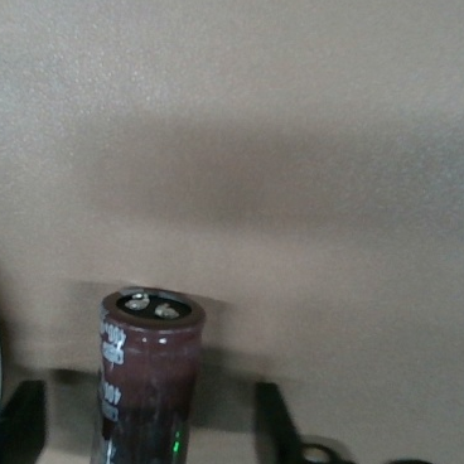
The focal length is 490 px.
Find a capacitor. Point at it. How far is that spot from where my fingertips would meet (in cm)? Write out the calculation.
Where the fingertips would meet: at (148, 419), depth ≈ 16.4 cm
Capacitor: at (151, 327), depth ≈ 12.6 cm
Forward = object depth - fingertip depth = 12.6 - 16.4 = -3.8 cm
Right of the fingertips ≈ 0.3 cm
Down from the fingertips ≈ -3.8 cm
Distance = √(forward² + right² + down²) = √((-3.8)² + 0.3² + (-3.8)²) = 5.4 cm
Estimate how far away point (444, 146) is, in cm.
13.4
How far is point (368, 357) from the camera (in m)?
0.148
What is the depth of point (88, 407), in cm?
16.0
